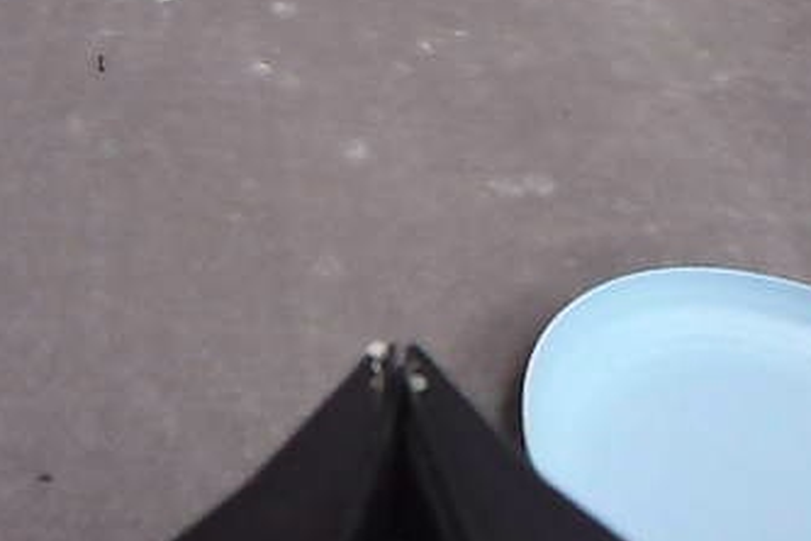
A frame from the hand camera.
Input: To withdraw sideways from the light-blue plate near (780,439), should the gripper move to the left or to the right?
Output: left
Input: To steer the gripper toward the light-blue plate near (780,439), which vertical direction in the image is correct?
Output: down
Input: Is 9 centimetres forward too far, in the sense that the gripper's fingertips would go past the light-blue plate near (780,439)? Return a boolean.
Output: False
